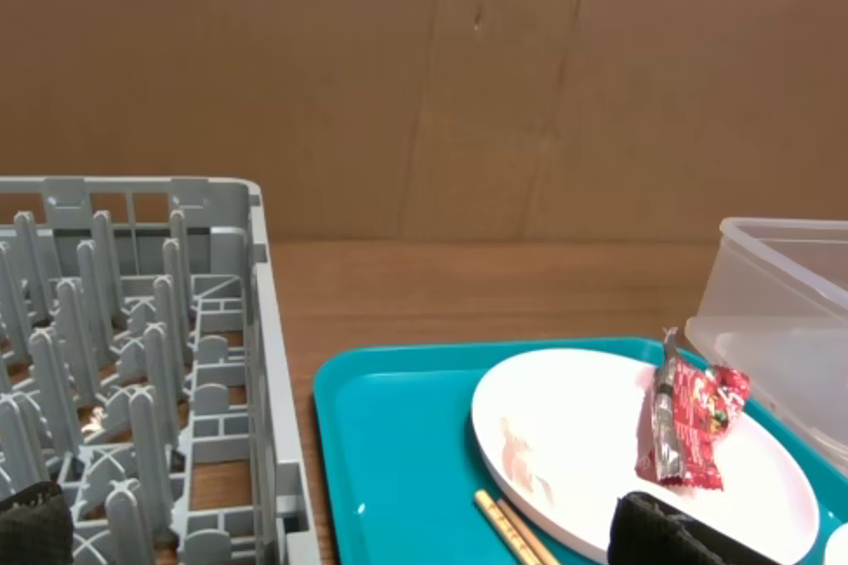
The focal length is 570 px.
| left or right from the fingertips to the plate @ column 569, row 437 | Right. |
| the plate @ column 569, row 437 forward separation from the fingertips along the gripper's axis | 21.7 cm. |
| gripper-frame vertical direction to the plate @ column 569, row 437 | Down. |
